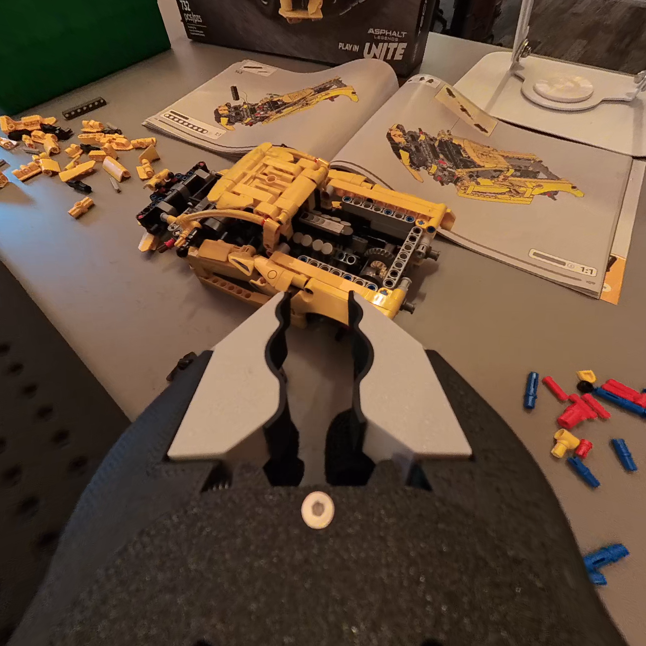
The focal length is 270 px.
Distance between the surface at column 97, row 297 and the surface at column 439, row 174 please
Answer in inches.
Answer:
12.6 inches
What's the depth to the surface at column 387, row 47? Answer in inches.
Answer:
13.7 inches
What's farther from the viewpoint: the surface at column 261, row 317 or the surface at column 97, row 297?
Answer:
the surface at column 97, row 297
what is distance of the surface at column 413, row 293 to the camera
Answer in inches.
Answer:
8.3 inches
